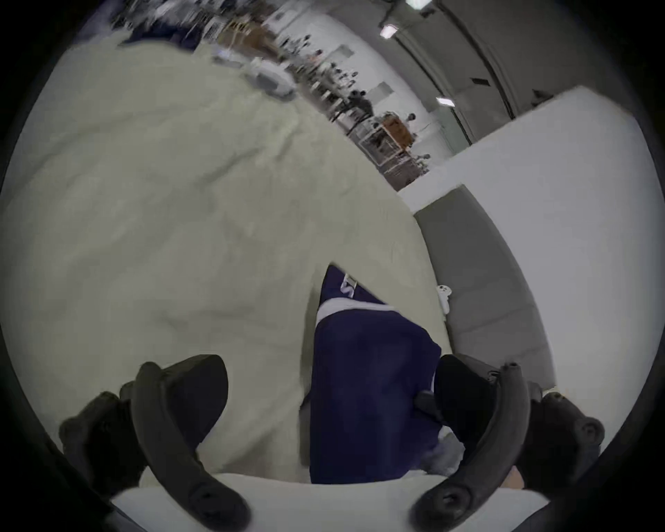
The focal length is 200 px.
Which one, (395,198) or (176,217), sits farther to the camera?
(395,198)

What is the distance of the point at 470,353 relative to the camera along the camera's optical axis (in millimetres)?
567

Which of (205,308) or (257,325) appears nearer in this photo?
(205,308)

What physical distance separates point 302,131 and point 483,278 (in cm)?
83.4

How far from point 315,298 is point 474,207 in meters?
1.064

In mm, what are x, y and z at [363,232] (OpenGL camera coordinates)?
(61, 67, -378)

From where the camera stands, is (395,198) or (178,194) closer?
(178,194)

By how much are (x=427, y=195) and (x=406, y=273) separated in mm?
1064

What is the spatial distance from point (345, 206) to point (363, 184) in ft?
0.725

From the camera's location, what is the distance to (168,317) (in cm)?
9.6

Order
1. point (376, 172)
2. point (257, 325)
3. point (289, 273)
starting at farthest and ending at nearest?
point (376, 172), point (289, 273), point (257, 325)

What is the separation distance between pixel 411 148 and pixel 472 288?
407.3 cm

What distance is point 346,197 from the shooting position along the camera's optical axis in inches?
15.51

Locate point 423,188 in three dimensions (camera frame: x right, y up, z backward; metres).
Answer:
(0.698, 0.604, -1.339)

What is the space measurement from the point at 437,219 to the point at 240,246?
110.5cm

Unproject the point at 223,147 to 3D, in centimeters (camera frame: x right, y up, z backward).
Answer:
(-13.4, 14.9, -19.0)

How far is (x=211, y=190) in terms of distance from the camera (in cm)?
15.8

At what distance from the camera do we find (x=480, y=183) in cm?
94.0

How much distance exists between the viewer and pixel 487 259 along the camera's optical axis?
0.679m

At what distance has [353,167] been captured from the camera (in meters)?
0.549

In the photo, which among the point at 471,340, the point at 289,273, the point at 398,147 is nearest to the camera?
the point at 289,273

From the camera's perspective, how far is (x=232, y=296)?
13.9 centimetres

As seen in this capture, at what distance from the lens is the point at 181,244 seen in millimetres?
120
